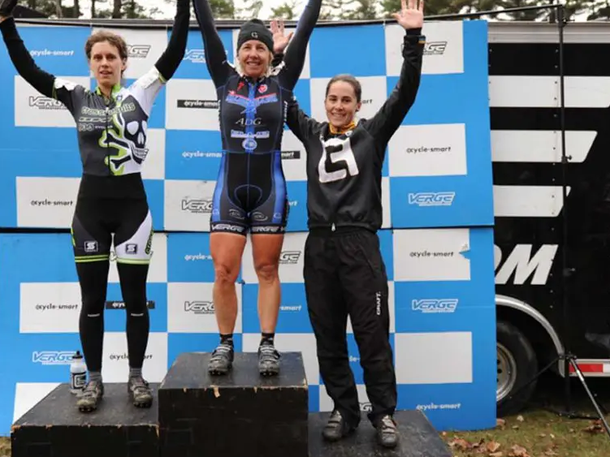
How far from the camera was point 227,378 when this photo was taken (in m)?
2.85

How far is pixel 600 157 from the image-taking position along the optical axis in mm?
4152

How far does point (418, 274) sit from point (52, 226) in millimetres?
2734

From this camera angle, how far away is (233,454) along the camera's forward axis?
2.76m

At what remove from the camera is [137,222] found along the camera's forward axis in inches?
116

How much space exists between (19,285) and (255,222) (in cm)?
210

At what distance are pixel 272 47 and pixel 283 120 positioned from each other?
1.37 feet

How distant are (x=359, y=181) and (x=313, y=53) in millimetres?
1575

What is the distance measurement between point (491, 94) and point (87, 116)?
2.86m

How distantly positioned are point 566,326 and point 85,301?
10.8ft

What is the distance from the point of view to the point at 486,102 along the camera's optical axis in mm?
4087

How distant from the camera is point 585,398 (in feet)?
15.4

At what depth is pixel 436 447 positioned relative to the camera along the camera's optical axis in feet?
9.57

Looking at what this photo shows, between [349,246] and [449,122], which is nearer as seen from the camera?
[349,246]

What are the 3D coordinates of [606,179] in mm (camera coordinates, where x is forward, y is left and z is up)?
(4157, -2152, 353)

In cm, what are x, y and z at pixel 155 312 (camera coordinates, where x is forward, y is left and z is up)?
(402, 111, -62)

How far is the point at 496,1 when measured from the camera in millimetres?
22189

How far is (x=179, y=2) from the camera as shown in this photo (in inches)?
119

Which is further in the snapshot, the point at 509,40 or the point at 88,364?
the point at 509,40

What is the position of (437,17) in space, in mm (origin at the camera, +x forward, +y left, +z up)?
(4111, -956, 1543)

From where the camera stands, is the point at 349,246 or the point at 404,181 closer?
the point at 349,246
